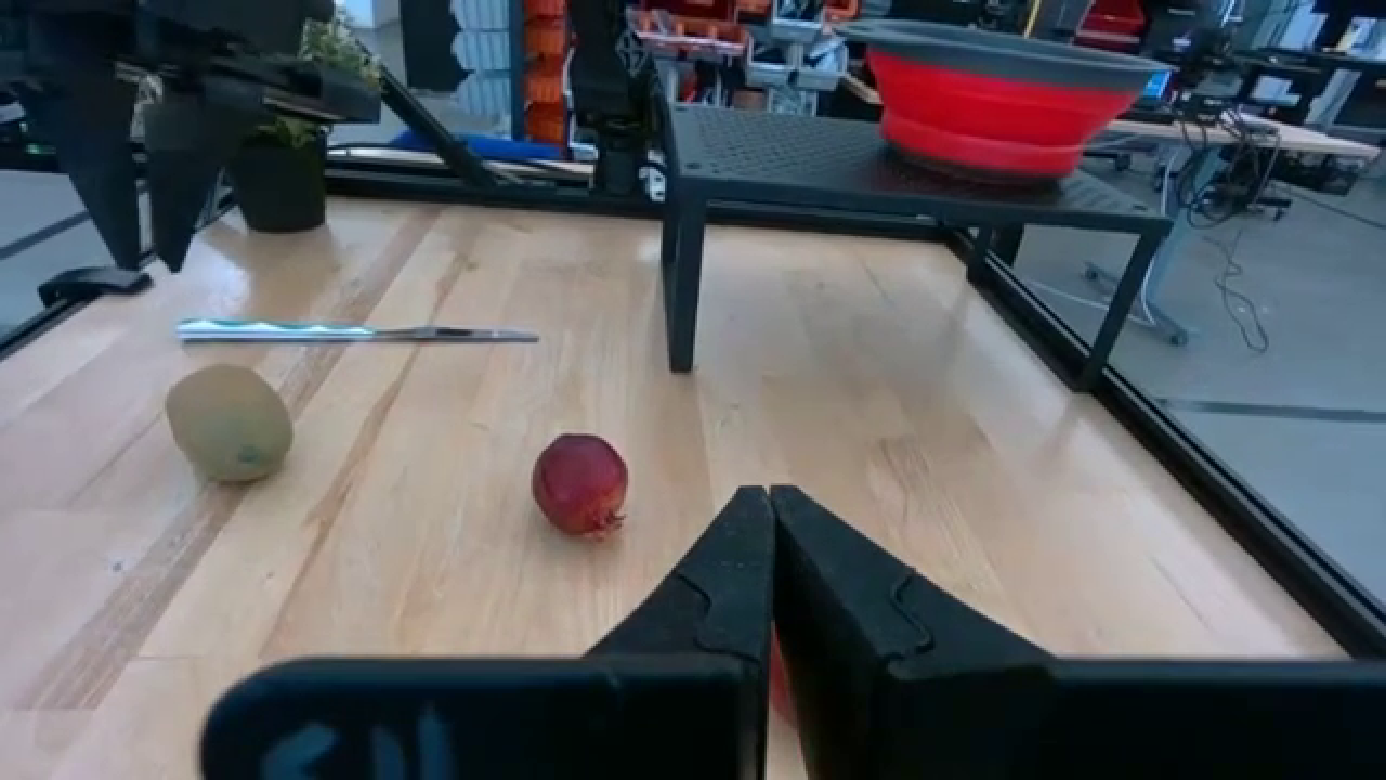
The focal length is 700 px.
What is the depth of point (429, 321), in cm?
50.7
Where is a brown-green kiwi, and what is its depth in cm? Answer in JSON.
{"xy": [228, 412], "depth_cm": 33.1}
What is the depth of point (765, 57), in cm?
211.8
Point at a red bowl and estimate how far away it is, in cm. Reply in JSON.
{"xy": [999, 100], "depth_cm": 41.9}
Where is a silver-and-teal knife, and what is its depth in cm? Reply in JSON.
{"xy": [195, 328], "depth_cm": 45.4}
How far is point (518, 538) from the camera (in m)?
0.34
